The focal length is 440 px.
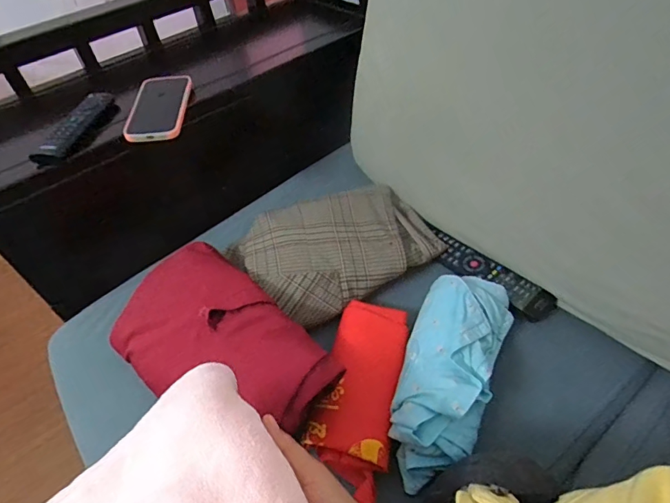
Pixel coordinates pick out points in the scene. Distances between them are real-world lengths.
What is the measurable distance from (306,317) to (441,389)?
0.220 metres

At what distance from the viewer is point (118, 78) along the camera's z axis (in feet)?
3.031

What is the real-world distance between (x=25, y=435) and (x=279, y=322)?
2.849 feet

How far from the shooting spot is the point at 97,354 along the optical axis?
0.695 meters

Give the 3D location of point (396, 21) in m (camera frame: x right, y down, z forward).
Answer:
(0.086, -0.323, 0.621)

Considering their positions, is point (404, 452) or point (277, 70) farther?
point (277, 70)

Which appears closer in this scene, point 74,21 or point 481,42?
point 481,42

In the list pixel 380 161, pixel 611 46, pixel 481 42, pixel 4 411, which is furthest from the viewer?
pixel 4 411

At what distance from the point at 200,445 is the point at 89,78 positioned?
854 mm

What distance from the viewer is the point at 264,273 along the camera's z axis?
0.632 m

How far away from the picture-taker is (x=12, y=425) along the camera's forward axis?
1.062 metres

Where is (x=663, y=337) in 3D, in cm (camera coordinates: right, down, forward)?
(37.5, 9.8, 50.7)

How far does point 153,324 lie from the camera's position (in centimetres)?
61.0

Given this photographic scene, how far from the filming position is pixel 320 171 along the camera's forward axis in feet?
2.891

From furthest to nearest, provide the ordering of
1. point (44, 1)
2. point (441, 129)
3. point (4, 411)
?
point (44, 1) > point (4, 411) > point (441, 129)

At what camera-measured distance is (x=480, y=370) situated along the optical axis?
1.663ft

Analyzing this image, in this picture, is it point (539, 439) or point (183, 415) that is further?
point (539, 439)

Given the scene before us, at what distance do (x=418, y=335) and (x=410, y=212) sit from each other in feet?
0.815

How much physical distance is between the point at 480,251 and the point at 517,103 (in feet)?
0.842

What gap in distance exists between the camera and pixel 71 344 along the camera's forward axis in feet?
2.346

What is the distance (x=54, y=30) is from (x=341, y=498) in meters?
0.930

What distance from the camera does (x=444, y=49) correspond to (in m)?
0.564

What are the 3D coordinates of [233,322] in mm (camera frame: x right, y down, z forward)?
(-128, 90, 559)
